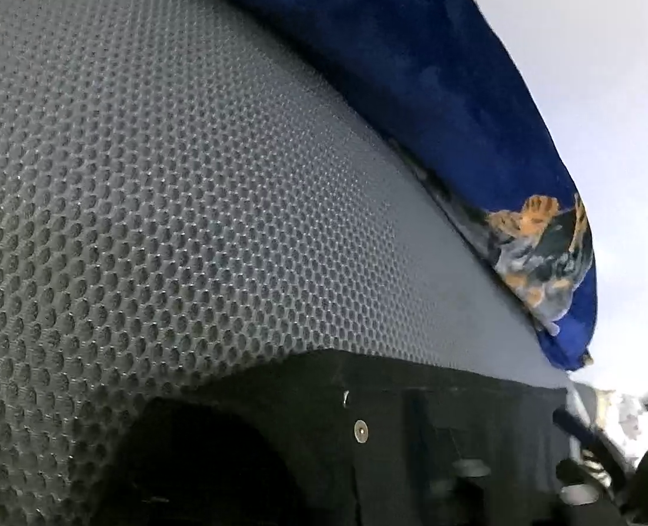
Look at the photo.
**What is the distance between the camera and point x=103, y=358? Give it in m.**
Around 0.085 m

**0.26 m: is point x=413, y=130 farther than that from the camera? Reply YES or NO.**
NO

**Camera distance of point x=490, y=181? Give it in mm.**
Around 234 mm

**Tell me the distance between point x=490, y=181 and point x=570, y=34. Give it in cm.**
Around 16.6 cm

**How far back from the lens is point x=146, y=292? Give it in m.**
Around 0.101 m

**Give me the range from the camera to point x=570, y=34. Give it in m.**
Around 0.207 m

